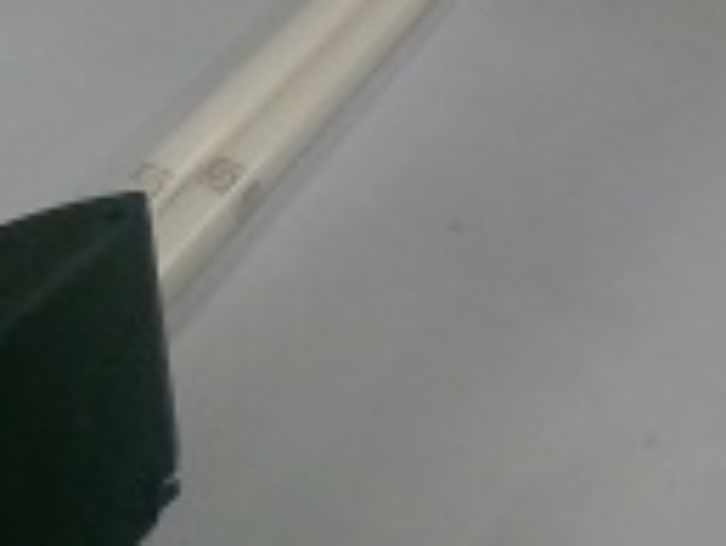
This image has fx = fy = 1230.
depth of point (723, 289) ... 16.2 cm.
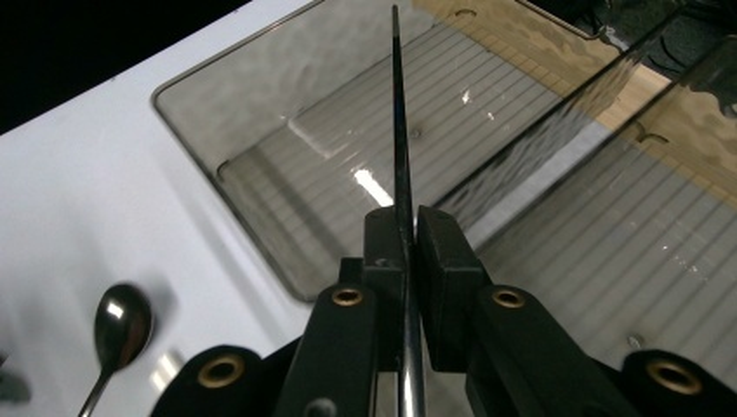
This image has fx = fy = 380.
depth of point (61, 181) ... 28.1 cm.
